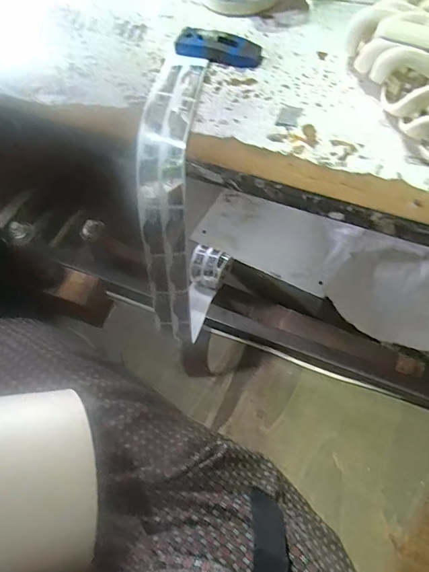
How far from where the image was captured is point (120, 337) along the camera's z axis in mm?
1024

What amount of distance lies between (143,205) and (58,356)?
0.250 meters

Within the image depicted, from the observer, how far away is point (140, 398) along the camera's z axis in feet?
1.545

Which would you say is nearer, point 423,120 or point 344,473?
point 423,120

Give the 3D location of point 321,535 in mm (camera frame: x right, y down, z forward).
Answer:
(113, 263, 430)

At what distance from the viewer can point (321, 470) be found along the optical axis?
0.853m

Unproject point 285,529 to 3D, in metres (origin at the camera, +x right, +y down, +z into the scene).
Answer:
(0.066, 0.227, 0.379)

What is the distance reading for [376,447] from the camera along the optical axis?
0.874m

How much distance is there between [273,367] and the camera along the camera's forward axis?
95.1 centimetres

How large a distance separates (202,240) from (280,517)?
784mm

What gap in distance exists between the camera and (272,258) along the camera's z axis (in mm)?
1097

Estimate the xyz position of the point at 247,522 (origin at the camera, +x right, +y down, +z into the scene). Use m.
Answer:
(0.031, 0.224, 0.386)

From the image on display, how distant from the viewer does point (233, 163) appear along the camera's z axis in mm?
550

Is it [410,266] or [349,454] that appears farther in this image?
[349,454]

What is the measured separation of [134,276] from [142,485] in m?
0.785

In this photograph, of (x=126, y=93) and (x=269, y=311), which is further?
(x=269, y=311)

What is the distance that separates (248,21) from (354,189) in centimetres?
40.7

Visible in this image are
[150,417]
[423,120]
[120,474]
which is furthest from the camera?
[423,120]

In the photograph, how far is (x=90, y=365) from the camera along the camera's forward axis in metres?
0.487

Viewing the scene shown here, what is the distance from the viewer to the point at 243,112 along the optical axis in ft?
1.941

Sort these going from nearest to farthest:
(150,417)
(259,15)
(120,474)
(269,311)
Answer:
(120,474), (150,417), (259,15), (269,311)

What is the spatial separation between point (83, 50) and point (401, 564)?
104.5 centimetres

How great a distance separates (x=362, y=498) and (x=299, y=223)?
654 mm
